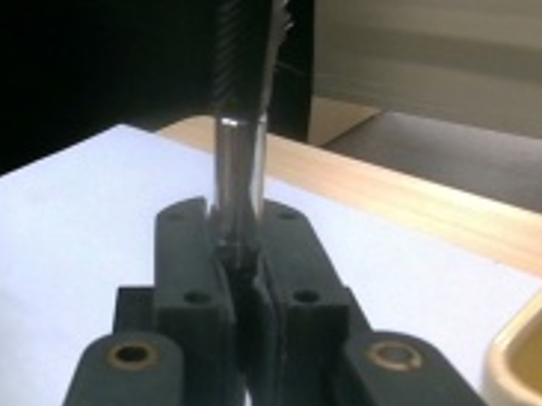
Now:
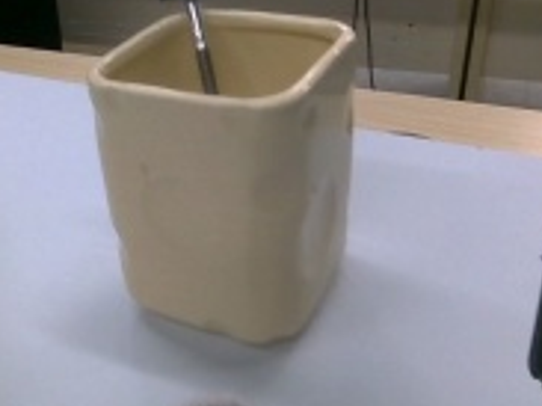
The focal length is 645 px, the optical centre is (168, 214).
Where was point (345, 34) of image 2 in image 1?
out of view
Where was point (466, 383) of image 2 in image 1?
out of view
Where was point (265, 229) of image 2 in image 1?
out of view
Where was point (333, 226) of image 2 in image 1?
out of view
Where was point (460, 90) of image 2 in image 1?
out of view
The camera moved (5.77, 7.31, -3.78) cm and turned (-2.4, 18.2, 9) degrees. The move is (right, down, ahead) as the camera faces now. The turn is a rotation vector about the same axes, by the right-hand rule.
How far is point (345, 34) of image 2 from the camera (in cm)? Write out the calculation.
Same point in image 1: out of view, so can't triangulate
Depth by eye ≈ 23.3 cm
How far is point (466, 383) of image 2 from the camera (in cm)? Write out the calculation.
Same point in image 1: out of view, so can't triangulate
Depth by eye ≈ 23.1 cm
